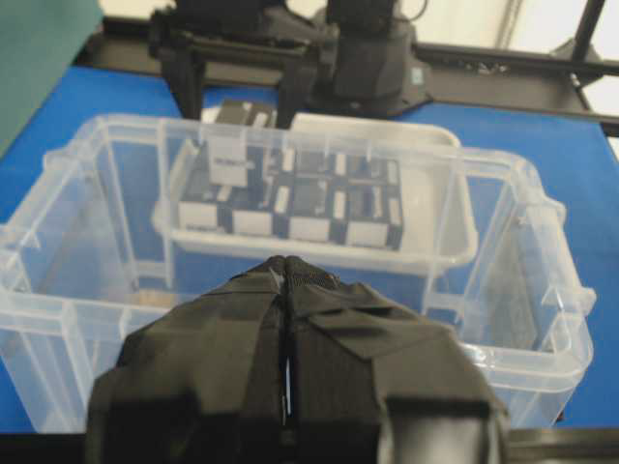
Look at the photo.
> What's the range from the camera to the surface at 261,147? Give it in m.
0.447 m
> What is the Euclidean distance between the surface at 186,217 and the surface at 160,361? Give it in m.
0.419 m
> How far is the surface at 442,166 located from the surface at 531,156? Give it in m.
0.333 m
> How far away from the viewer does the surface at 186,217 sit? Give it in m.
0.493 m
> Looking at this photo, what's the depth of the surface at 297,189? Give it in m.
0.472 m
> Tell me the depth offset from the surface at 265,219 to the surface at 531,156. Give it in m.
0.223 m
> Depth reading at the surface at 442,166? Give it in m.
0.438 m
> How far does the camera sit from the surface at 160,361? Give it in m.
0.081 m
